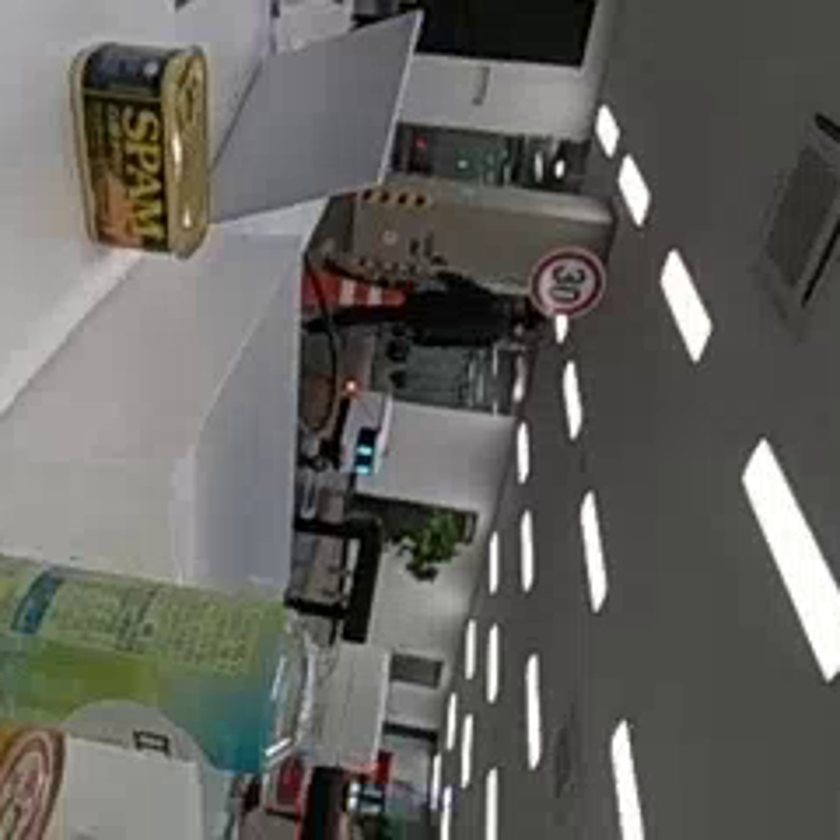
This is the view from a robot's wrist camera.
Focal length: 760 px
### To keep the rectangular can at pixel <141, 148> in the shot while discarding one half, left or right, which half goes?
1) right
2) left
1)

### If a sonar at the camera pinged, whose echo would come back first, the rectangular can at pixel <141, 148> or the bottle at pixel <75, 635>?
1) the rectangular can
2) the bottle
2)

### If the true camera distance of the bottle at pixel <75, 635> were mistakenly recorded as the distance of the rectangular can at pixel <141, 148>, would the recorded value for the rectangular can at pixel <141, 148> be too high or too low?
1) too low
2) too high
1)

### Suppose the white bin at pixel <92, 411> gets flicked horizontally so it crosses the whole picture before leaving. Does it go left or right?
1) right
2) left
1)

